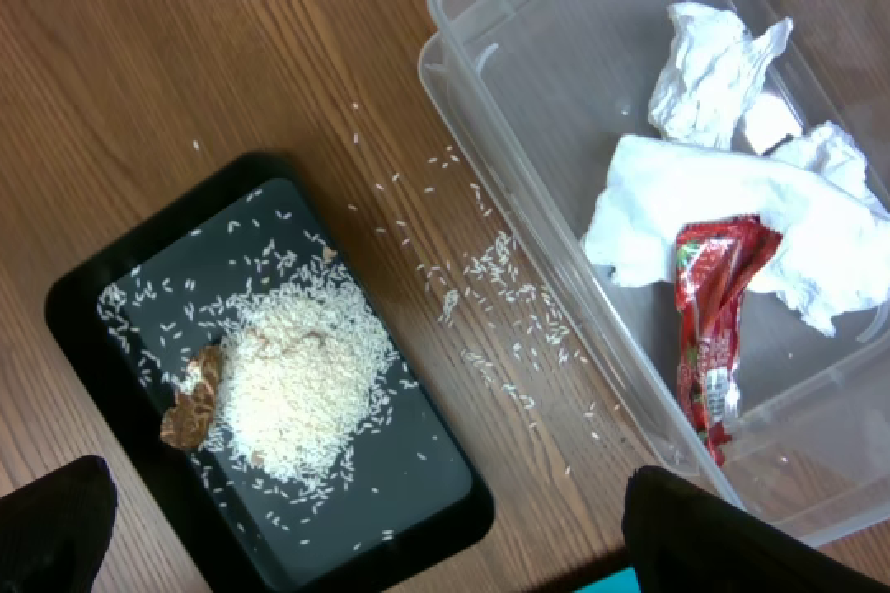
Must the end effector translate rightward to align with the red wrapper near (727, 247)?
Yes
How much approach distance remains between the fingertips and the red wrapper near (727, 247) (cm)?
The red wrapper near (727, 247) is 20.8 centimetres ahead.
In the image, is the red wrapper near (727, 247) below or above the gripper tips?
In the image, the red wrapper near (727, 247) is above the gripper tips.
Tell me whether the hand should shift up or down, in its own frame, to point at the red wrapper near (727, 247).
It's down.
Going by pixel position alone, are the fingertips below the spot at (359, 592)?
No.
